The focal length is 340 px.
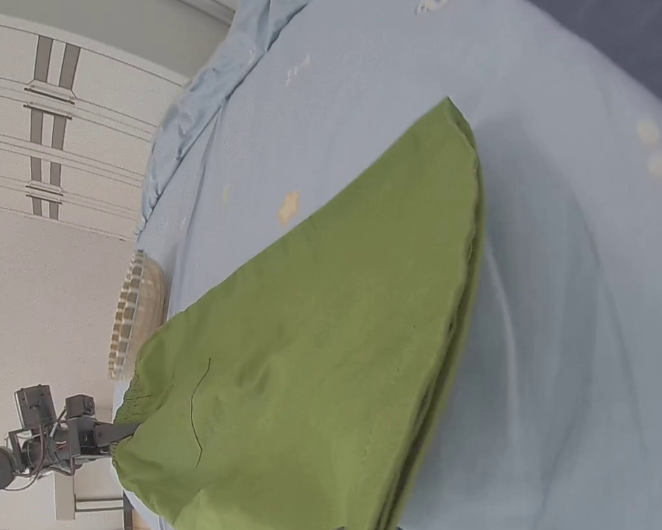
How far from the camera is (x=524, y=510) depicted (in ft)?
0.331

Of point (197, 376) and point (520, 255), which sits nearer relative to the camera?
point (520, 255)

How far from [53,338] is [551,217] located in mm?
3375

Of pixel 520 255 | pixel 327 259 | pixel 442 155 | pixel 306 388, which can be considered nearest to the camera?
pixel 520 255

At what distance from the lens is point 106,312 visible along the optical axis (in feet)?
8.594

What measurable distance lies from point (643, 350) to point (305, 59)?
49.3 centimetres

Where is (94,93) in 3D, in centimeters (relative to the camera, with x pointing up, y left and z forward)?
(78.6, 99.2, 127.3)

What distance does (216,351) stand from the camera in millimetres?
305

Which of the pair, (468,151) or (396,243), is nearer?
(468,151)

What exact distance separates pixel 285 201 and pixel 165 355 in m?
0.242

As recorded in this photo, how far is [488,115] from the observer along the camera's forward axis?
18.8cm

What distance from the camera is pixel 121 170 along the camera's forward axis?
175.2 cm

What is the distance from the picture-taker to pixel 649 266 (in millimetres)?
101

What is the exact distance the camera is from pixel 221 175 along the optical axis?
570mm

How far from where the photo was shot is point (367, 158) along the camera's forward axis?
264 mm

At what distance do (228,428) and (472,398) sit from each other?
198 mm

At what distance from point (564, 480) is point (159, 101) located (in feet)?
5.672

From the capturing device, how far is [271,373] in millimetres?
226

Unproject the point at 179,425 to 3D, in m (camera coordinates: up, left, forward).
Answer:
(-0.158, 0.162, 0.310)

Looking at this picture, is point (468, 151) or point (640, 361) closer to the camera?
point (640, 361)

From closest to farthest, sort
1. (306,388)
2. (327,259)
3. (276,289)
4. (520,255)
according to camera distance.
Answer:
(520,255), (306,388), (327,259), (276,289)

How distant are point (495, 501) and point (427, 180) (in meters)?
0.157

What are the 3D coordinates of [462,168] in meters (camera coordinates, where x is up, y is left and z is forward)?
(0.048, -0.061, 0.157)
